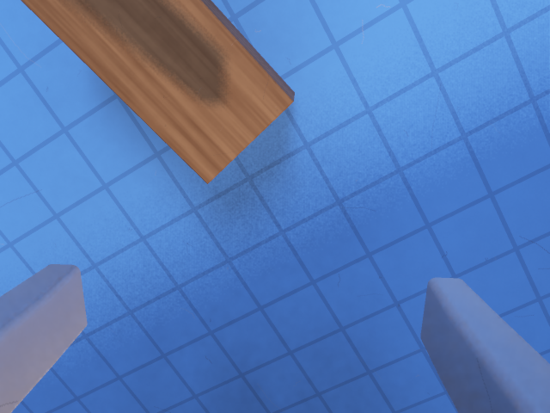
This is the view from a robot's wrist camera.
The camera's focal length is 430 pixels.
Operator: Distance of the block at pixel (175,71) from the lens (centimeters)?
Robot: It's 18.1 centimeters away.
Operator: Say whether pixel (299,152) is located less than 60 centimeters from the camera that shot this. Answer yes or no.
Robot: yes
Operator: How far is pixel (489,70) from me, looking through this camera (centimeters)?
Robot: Roughly 22.7 centimeters.
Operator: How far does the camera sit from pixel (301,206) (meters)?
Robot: Somewhere near 0.257 meters.
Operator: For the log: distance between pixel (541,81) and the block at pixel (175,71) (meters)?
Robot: Approximately 0.188 meters.
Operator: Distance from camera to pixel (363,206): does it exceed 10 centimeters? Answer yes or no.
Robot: yes
